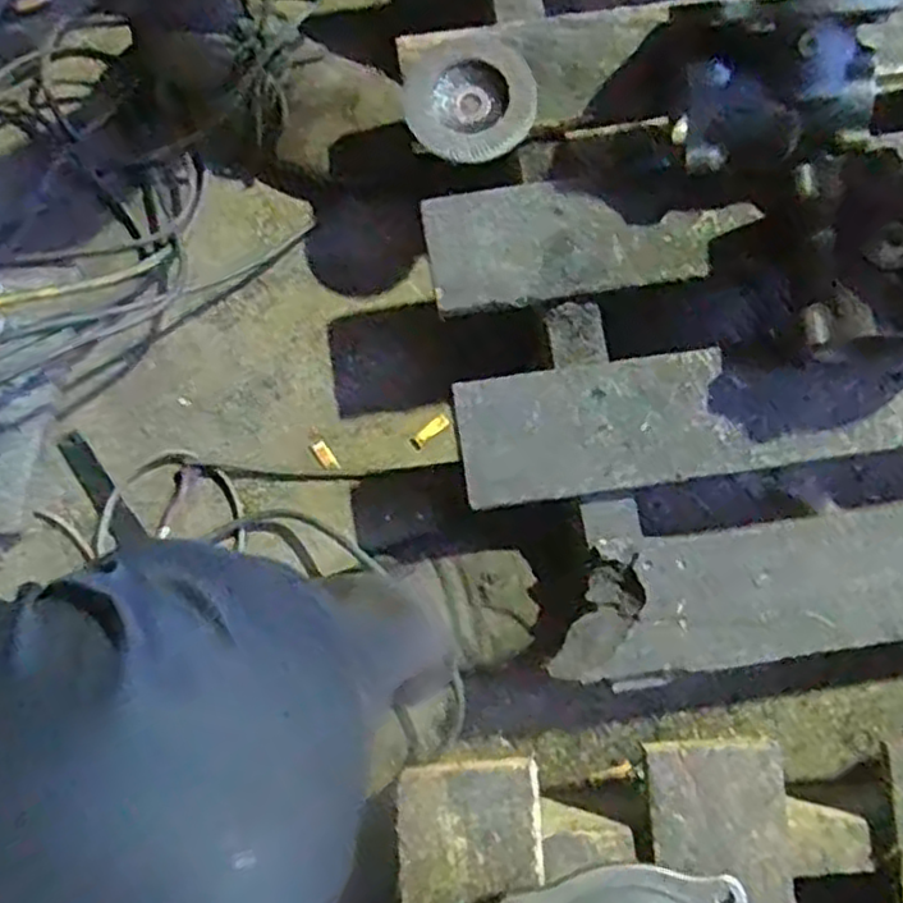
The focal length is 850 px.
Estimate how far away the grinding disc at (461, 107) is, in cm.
62.1
